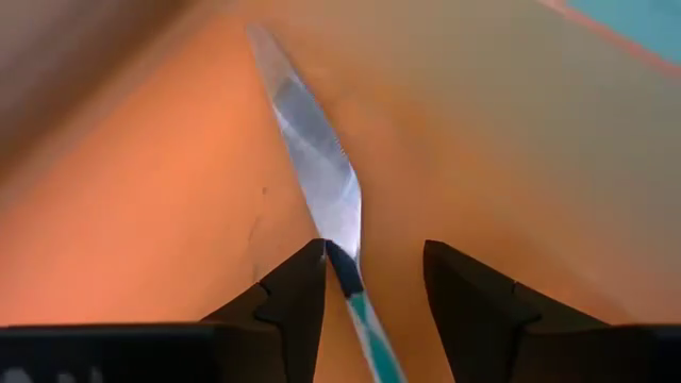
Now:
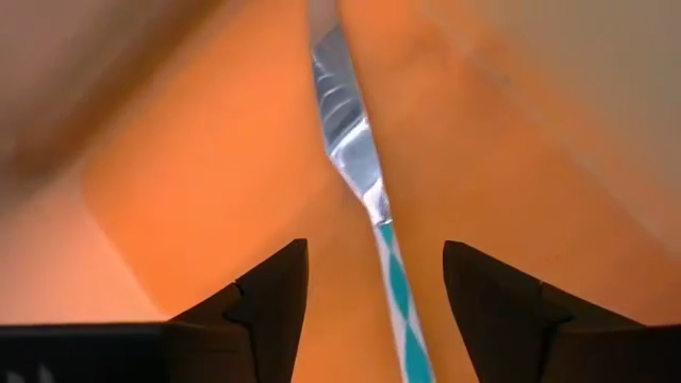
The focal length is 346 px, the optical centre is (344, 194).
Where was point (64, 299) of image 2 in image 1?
out of view
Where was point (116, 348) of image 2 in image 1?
on the gripper
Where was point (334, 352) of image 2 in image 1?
out of view
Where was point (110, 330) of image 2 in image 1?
on the gripper
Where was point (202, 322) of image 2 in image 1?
on the gripper
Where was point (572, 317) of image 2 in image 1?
on the gripper
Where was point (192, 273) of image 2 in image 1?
hidden
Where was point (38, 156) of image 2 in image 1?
out of view
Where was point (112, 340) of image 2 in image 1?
on the gripper
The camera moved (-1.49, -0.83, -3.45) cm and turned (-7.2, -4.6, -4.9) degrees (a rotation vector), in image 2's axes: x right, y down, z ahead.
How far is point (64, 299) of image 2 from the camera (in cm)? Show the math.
Same point in image 1: out of view, so can't triangulate
Depth ≈ 13.7 cm
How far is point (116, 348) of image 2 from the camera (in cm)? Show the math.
Same point in image 1: it moves with the camera, so can't triangulate
Depth ≈ 3.6 cm
